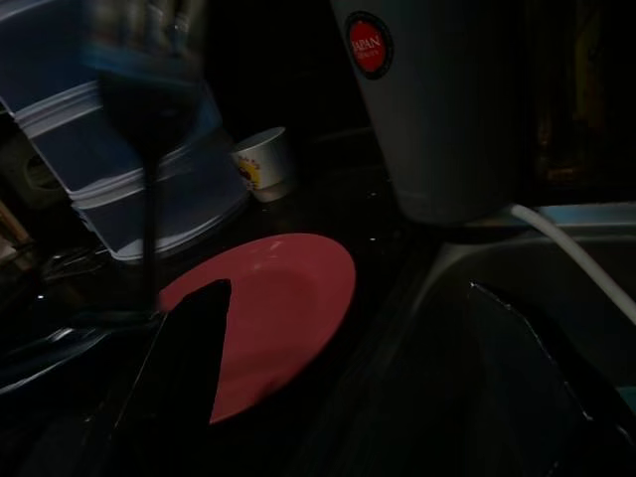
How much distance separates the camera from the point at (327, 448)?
approximately 9.2 in
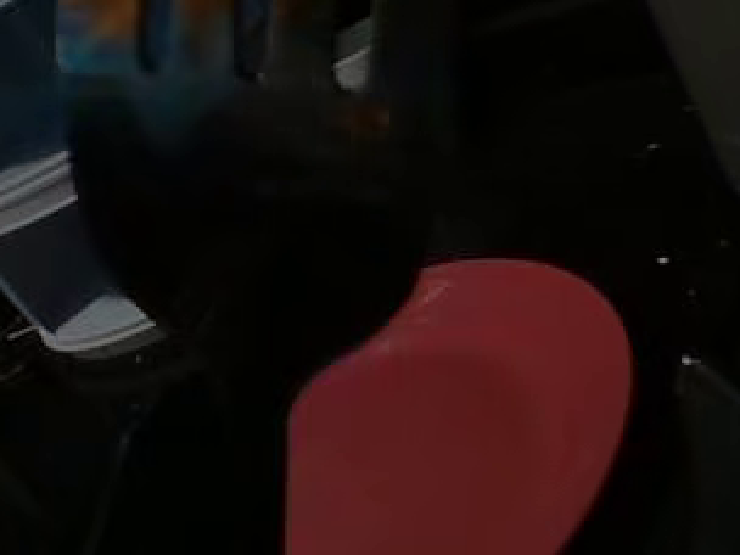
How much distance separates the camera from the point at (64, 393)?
approximately 22.5 in
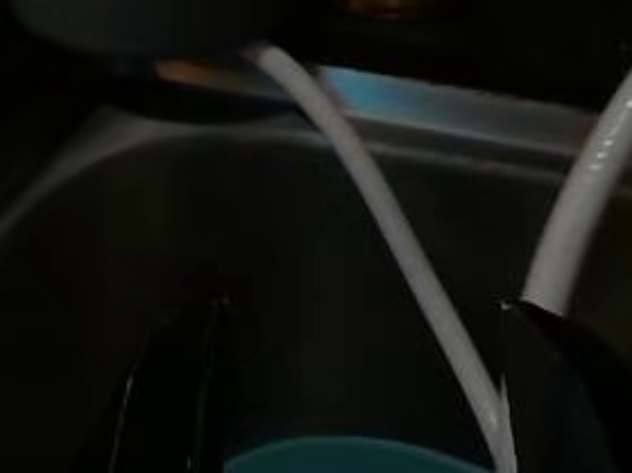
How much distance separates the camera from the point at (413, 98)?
approximately 13.2 in
